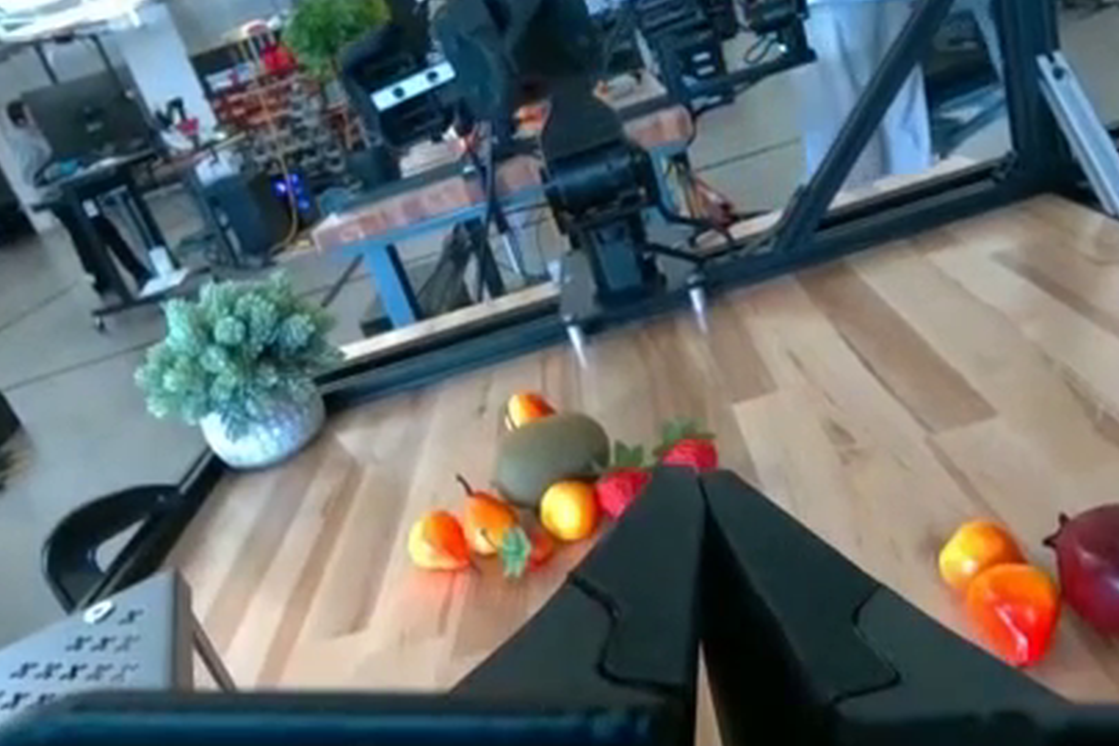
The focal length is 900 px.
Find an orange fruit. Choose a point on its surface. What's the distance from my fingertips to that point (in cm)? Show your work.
Where the fingertips would meet: pixel (696, 525), depth ≈ 11.0 cm
Orange fruit: pixel (979, 545), depth ≈ 36.0 cm
Forward = object depth - fingertip depth = 36.0 - 11.0 = 25.0 cm
Right of the fingertips ≈ 13.8 cm
Down from the fingertips ≈ 5.3 cm
Distance = √(forward² + right² + down²) = √(25.0² + 13.8² + 5.3²) = 29.0 cm
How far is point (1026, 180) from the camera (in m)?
0.752
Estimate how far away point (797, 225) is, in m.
0.765
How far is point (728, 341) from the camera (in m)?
0.690
